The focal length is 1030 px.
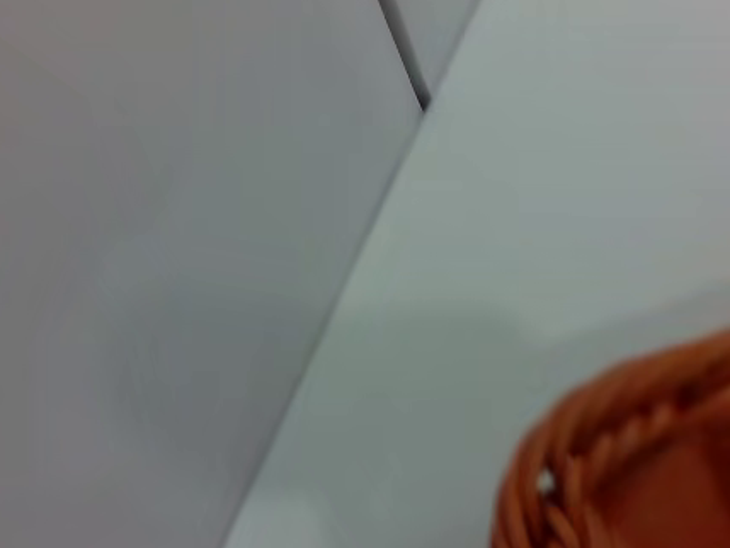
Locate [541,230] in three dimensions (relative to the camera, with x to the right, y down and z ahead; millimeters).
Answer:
(53, -13, 319)

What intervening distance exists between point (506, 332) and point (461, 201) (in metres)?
0.05

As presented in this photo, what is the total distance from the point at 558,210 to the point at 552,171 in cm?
1.3

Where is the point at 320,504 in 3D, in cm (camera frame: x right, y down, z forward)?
(-1.3, 6.9, 30.9)

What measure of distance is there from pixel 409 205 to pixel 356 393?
63 millimetres

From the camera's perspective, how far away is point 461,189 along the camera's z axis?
1.087 feet

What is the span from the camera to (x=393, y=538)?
11.82 inches

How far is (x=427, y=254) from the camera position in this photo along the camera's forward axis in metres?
0.33

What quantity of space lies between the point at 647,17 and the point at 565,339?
4.26 inches

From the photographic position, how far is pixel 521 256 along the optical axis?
318mm

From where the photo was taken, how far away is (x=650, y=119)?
1.059ft

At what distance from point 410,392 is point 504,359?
0.03m

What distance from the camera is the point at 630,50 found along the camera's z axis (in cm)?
33.4

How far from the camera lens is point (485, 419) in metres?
0.30

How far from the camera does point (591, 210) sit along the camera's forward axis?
12.47 inches

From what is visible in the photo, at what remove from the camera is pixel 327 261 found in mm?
321

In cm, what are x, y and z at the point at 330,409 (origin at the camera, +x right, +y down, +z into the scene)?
(-1.0, 4.2, 31.8)
